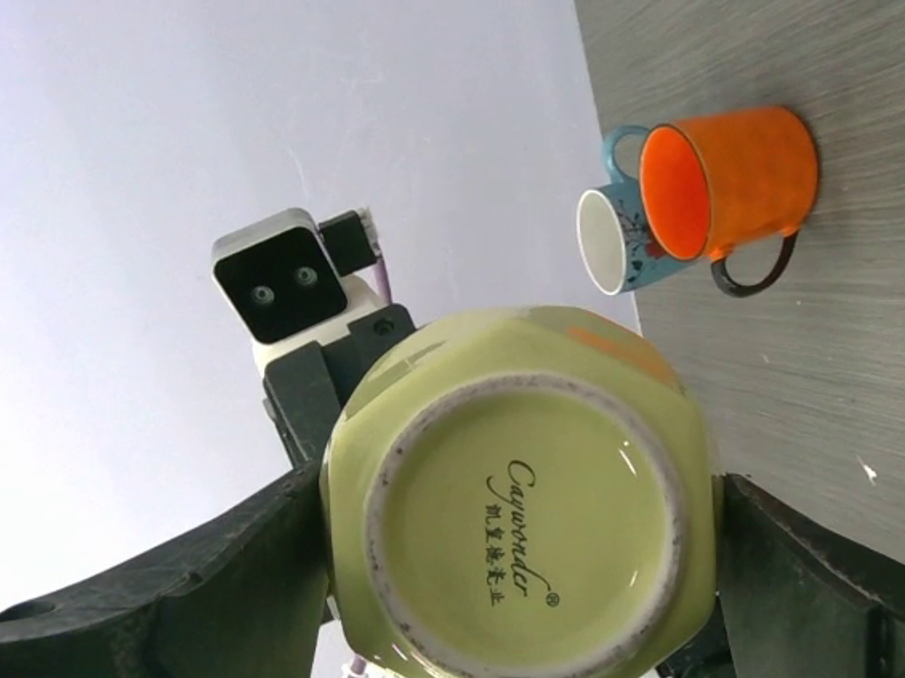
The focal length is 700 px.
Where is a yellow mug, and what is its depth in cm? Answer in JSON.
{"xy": [522, 480], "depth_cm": 11.2}
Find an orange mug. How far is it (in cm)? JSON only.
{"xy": [726, 164], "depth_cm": 41.0}
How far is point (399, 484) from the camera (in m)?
0.109
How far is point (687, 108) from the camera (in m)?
0.548
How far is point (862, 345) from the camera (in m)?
0.445
